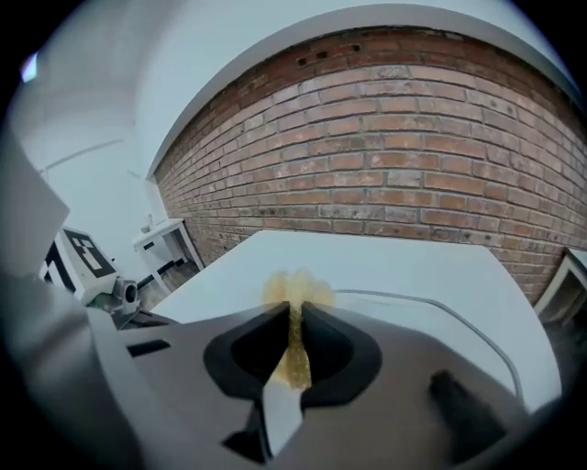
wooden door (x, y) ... not found
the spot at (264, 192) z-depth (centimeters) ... 62.6
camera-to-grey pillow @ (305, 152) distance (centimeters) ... no grey pillow in this image
